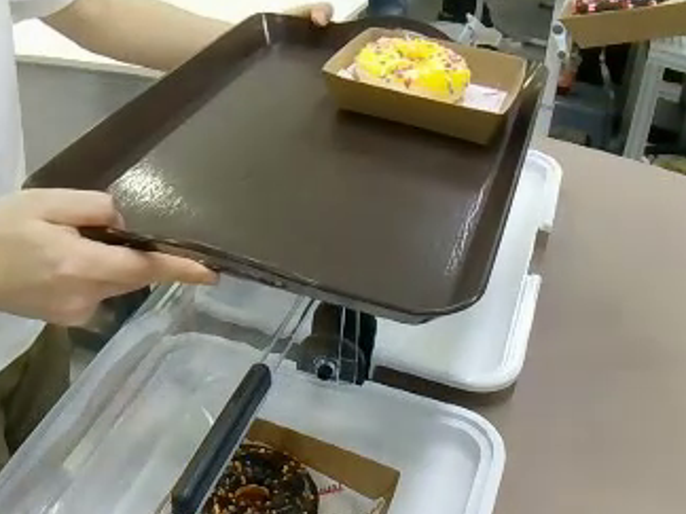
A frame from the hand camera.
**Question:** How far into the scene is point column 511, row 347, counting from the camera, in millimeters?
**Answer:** Point column 511, row 347 sits about 669 millimeters away.

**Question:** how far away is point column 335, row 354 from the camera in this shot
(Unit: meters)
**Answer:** The depth is 0.590 meters.

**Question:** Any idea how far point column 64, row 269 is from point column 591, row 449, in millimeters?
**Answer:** Just about 444 millimeters.

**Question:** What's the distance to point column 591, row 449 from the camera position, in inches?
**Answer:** 24.0 inches from the camera.

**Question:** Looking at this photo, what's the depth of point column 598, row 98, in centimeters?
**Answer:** I'd estimate 301.4 centimeters.

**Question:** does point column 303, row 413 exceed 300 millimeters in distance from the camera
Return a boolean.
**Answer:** True

